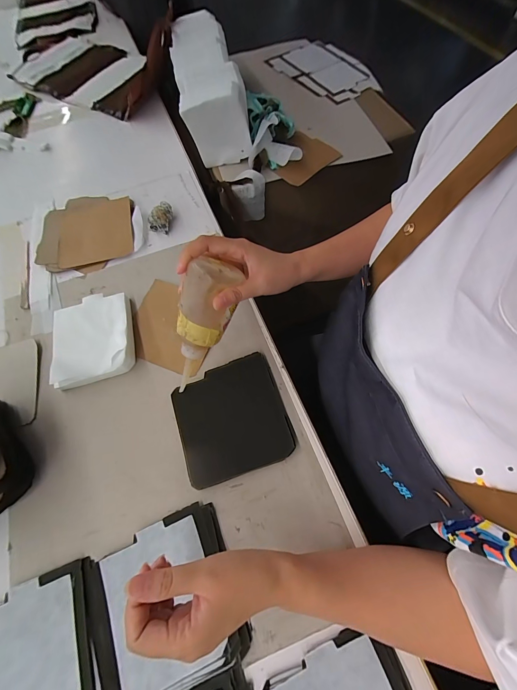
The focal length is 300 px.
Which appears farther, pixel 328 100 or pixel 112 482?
pixel 328 100

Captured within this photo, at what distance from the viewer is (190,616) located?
0.234 meters

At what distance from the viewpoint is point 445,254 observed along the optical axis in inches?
8.99

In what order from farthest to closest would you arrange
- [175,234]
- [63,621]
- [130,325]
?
[175,234]
[130,325]
[63,621]

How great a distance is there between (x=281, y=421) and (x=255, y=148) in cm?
53.2

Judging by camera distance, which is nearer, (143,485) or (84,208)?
(143,485)

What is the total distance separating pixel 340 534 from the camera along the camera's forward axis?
33.7 cm

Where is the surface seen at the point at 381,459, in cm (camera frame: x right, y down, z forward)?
(11.8, 10.9, 28.8)

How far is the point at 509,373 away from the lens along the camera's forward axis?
0.620 feet

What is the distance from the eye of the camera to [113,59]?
79.3 centimetres

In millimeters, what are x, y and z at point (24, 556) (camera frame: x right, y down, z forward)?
(-261, 235, 347)

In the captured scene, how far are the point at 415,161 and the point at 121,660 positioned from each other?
1.836ft

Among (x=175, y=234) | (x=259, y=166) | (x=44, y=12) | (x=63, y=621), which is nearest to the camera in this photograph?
(x=63, y=621)

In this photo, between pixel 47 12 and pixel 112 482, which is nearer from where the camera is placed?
pixel 112 482

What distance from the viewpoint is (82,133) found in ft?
2.182

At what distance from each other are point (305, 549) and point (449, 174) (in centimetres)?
38.3

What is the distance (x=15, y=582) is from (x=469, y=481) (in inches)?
17.95

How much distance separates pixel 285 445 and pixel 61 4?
152.5 centimetres

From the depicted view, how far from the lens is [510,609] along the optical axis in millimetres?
207

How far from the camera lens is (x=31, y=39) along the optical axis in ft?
2.696

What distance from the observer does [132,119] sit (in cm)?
65.7

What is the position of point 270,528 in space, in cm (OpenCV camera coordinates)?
(1.3, 20.7, 34.5)

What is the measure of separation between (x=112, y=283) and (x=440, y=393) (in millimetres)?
477
